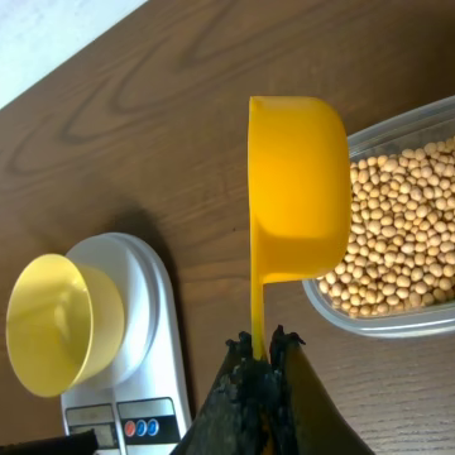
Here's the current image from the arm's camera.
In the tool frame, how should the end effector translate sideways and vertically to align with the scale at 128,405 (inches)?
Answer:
The gripper should go 4.5 inches to the left and 9.0 inches down.
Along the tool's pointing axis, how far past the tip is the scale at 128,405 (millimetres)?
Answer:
It's 195 millimetres.
